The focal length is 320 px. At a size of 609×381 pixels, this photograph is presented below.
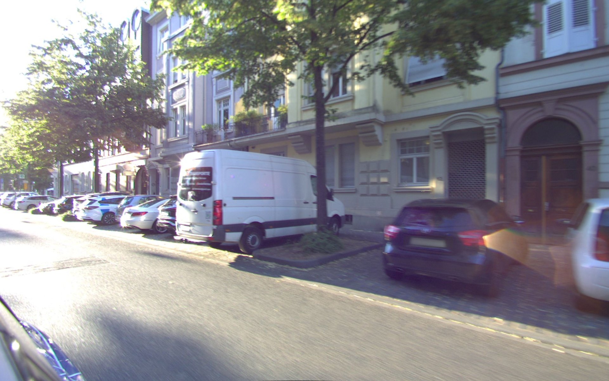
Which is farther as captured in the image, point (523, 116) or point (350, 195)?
point (350, 195)

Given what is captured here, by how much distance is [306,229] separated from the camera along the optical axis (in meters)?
9.69

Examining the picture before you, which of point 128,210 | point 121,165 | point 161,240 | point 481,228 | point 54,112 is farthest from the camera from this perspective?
point 121,165

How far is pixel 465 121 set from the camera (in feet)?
33.7

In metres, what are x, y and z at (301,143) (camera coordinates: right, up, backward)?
(0.10, 2.09, -14.64)

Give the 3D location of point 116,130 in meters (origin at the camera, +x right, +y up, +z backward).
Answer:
(-12.35, 3.83, -21.33)

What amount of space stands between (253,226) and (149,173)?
21047 mm

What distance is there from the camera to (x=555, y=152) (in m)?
9.18

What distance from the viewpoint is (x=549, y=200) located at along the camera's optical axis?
930cm

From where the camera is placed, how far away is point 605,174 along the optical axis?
27.3 ft

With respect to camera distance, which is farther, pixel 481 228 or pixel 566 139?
pixel 566 139

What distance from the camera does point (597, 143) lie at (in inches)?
331

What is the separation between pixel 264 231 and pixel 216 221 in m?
1.60

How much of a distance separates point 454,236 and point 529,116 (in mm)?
7121

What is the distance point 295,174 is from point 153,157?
20552mm

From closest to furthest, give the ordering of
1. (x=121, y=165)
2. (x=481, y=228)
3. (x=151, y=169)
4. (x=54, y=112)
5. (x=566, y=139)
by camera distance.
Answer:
(x=481, y=228) → (x=566, y=139) → (x=54, y=112) → (x=151, y=169) → (x=121, y=165)

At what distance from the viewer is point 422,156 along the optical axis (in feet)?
38.7

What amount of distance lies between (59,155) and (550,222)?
26894 mm

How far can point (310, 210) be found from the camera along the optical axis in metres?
9.81

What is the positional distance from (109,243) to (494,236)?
35.9 feet

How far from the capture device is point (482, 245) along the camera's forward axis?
4.51 meters

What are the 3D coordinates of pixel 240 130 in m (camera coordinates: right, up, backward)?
(-3.28, 3.17, -17.69)

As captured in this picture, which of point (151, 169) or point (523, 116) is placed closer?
point (523, 116)
